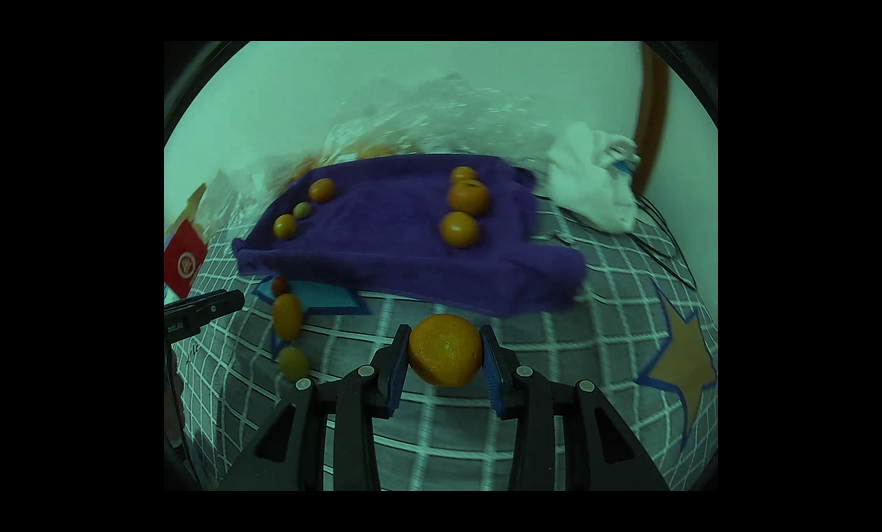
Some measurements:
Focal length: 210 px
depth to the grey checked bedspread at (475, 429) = 108mm.
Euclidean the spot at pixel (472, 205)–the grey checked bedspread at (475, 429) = 194mm.
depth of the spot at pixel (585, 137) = 193mm.
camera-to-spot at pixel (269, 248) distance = 215mm.
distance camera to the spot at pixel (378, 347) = 146mm.
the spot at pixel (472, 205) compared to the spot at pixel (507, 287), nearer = The spot at pixel (507, 287).
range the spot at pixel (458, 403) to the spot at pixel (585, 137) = 329mm.
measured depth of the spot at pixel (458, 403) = 119mm.
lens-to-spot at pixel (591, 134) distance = 191mm.
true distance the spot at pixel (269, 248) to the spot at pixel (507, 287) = 294mm.
